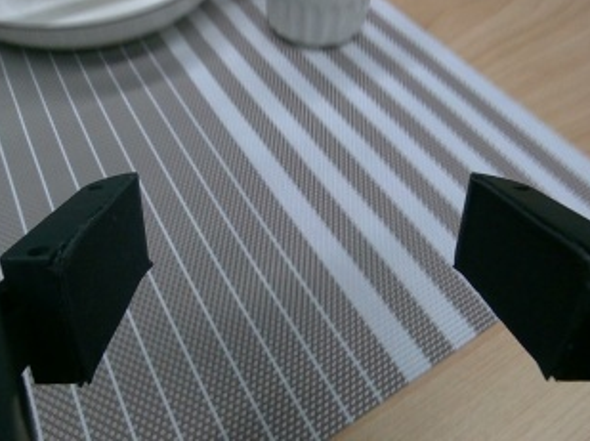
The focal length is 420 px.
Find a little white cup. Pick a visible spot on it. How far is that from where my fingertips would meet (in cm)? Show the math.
Where the fingertips would meet: at (295, 194), depth ≈ 10.8 cm
Little white cup: at (314, 10), depth ≈ 22.7 cm
Ahead = object depth − fingertip depth = 22.7 − 10.8 = 11.9 cm
Right of the fingertips ≈ 1.6 cm
Down from the fingertips ≈ -10.6 cm
Straight-line distance = √(ahead² + right² + down²) = √(11.9² + 1.6² + (-10.6)²) = 16.0 cm
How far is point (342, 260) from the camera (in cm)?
17.2
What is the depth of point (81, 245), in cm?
7.4
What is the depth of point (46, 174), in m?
0.193
